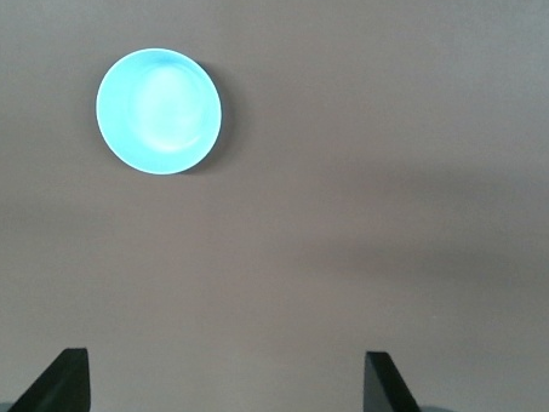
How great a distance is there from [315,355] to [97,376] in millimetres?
272

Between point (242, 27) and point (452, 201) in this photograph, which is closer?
point (242, 27)

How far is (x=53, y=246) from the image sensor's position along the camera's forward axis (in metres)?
0.530

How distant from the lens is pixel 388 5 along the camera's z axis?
1.490ft

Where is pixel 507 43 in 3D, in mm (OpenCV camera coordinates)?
(232, -163, 466)

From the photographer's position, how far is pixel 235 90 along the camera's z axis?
18.83 inches

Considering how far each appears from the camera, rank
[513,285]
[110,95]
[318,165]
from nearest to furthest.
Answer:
[110,95]
[318,165]
[513,285]

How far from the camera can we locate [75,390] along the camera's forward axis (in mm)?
140

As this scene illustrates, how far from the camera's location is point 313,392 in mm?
589

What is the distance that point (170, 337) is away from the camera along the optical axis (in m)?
0.566

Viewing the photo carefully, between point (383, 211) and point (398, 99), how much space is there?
4.75 inches

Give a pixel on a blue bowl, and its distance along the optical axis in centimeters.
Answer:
[159,113], 48.0 centimeters

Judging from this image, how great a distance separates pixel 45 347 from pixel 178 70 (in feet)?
1.230

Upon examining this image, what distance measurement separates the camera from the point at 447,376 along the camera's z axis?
0.581m

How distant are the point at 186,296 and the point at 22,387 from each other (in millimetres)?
251

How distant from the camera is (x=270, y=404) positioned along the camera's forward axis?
59.5 cm

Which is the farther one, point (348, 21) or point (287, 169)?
point (287, 169)

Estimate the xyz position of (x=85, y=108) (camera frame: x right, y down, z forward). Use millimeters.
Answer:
(-199, -102, 483)
